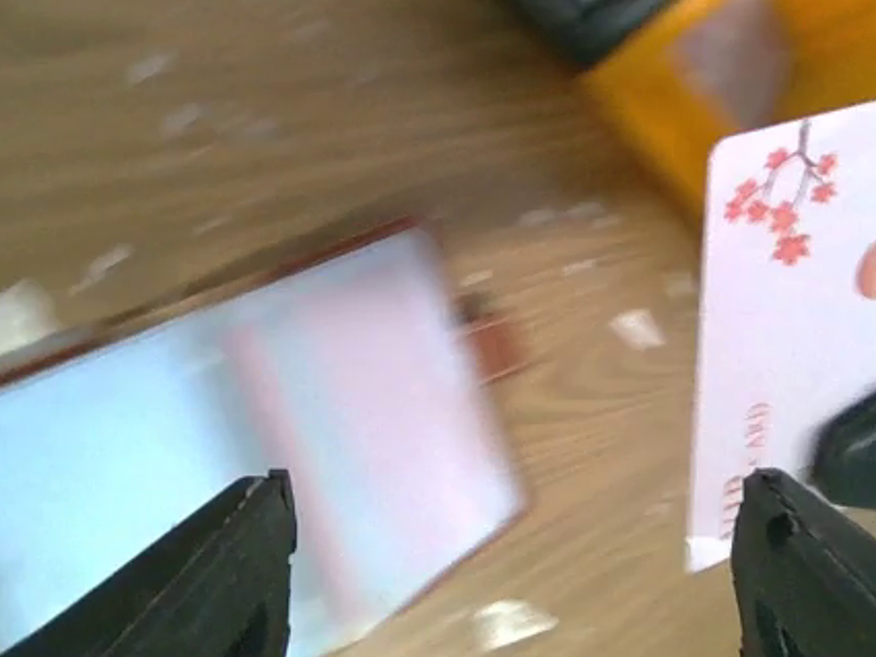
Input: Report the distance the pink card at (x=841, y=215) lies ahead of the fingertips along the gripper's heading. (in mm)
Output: 40 millimeters from the fingertips.
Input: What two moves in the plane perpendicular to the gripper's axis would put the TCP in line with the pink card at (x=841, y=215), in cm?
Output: The gripper should go 5.0 centimeters right and 2.2 centimeters up.
